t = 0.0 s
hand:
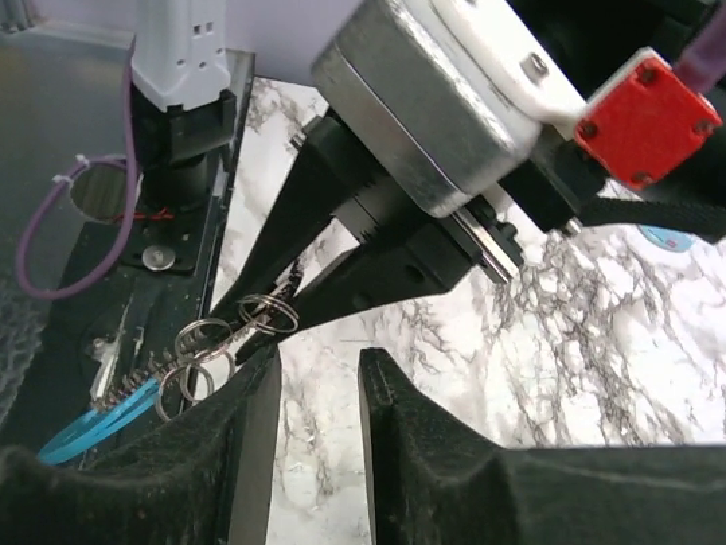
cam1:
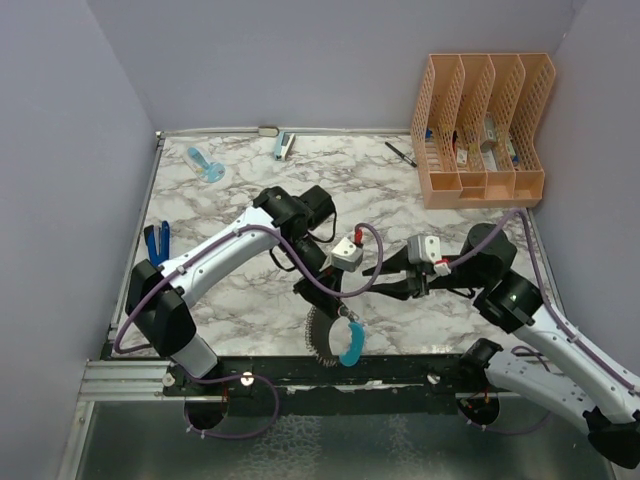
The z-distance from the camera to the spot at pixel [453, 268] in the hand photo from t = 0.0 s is 6.3in.
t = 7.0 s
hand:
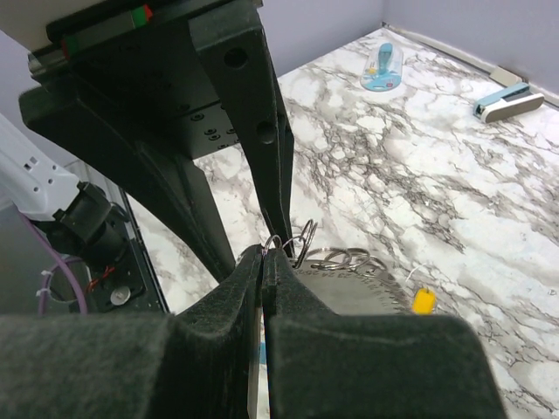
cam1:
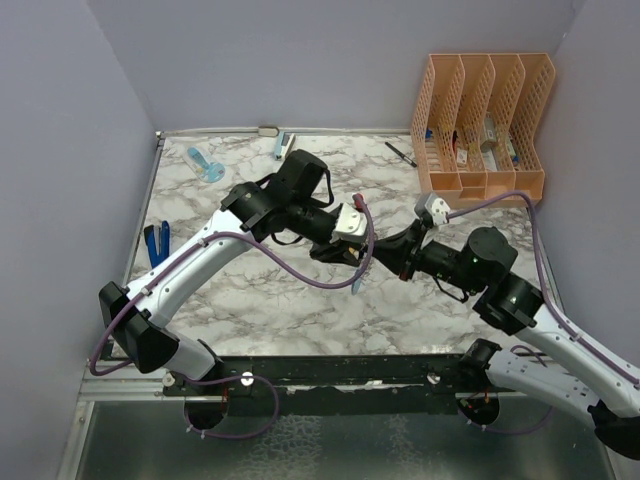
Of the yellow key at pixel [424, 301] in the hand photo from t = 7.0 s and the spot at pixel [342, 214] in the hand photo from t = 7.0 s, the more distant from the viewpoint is the spot at pixel [342, 214] in the hand photo from t = 7.0 s.
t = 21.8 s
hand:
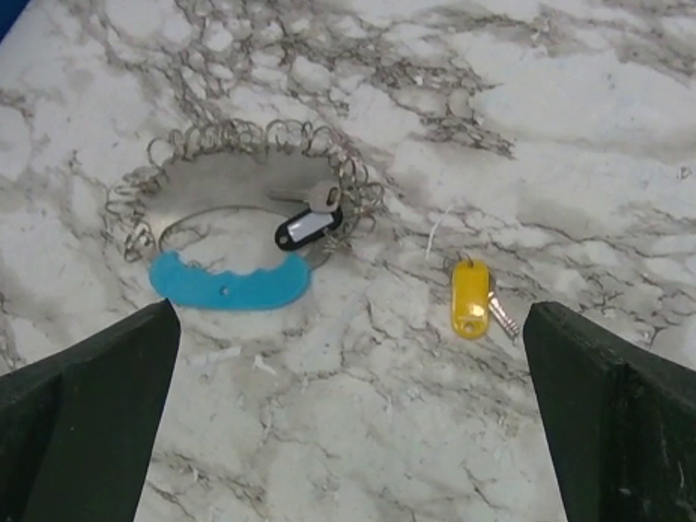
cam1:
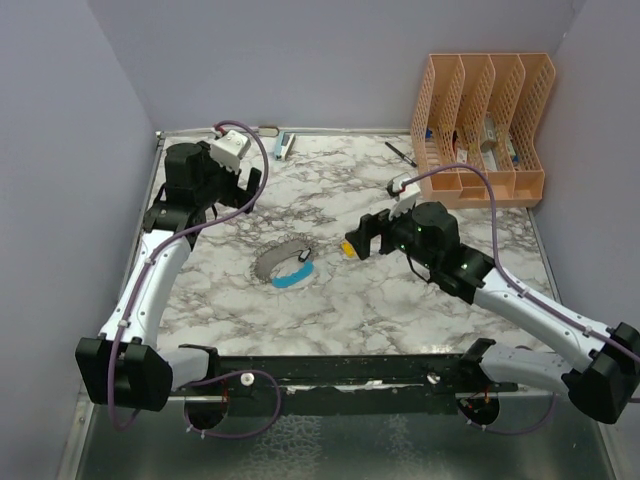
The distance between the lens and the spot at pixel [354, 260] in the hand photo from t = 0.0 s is 7.3in.
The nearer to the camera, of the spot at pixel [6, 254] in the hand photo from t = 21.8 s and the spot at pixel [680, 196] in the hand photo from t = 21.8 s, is the spot at pixel [680, 196] in the hand photo from t = 21.8 s.
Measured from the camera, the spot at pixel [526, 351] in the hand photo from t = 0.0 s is 21.0in away.
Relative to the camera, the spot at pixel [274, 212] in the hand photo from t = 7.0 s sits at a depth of 6.1in.
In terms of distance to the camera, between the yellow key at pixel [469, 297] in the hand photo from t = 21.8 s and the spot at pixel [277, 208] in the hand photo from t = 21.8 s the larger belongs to the spot at pixel [277, 208] in the hand photo from t = 21.8 s.
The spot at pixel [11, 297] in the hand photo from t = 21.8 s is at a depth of 17.6in.
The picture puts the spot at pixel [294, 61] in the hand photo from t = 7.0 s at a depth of 32.5in.
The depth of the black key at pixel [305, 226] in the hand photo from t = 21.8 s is 15.7in.
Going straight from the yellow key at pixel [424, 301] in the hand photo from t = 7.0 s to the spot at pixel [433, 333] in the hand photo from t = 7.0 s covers 16.8in.
